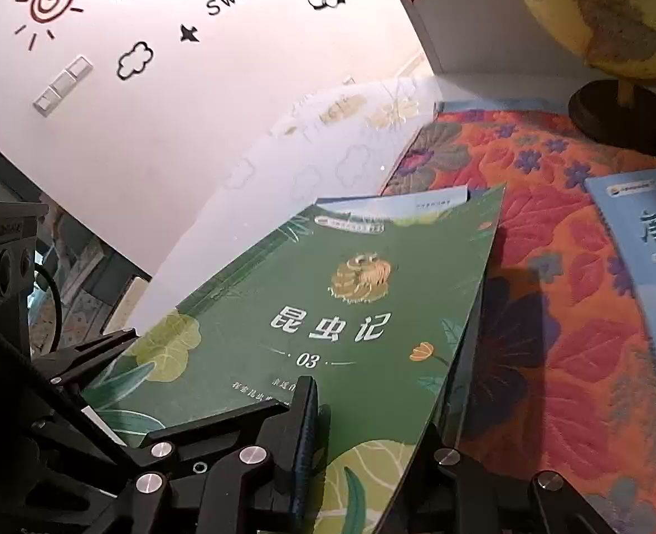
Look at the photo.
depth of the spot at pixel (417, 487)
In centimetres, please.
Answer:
7.1 centimetres
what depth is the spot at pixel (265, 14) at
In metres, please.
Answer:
1.334 metres
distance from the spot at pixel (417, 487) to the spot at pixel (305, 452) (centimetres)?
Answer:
3.2 centimetres
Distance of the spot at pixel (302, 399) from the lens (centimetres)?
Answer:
10.4 centimetres
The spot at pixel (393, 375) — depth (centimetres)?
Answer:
12.1 centimetres
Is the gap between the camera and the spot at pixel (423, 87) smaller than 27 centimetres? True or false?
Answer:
false
